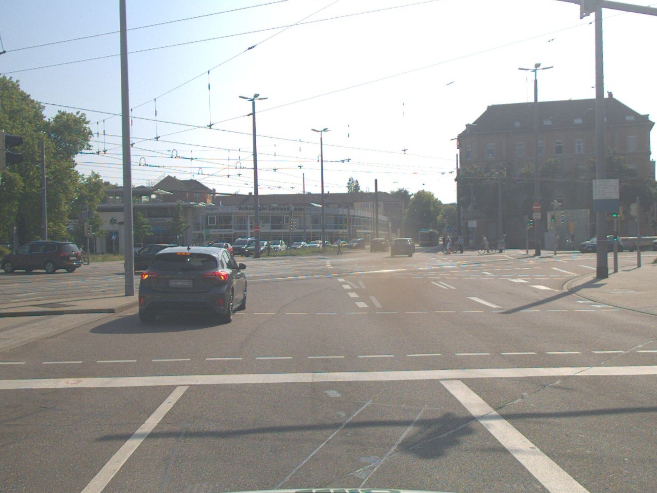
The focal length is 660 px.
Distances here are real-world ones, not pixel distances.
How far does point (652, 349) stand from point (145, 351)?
746 cm

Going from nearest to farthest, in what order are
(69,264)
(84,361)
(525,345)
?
(84,361)
(525,345)
(69,264)

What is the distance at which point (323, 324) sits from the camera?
12.9 metres

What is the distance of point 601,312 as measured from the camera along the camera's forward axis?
603 inches

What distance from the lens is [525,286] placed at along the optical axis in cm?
2299

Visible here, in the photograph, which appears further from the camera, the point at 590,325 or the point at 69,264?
the point at 69,264

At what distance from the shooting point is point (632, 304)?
672 inches

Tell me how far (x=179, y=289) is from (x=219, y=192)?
1912 inches

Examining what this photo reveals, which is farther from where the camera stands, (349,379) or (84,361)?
(84,361)

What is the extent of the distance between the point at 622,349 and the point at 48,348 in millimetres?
8428

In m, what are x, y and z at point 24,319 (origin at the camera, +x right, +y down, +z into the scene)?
(-6.21, 1.43, 13.41)

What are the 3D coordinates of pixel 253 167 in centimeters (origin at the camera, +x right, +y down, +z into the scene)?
(-669, -671, 5911)

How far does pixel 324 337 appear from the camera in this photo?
11.0 meters

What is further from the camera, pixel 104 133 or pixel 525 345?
pixel 104 133

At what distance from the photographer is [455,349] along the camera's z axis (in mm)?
9696

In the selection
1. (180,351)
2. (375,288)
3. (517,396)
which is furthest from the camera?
(375,288)

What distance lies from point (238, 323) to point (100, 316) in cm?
300

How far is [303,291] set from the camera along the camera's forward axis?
69.2ft

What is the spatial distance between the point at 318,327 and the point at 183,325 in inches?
99.4

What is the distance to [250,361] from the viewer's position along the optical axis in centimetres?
857

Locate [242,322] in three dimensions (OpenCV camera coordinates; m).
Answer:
(-1.68, 1.43, 12.98)

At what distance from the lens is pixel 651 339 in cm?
1090

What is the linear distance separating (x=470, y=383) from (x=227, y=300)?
594cm
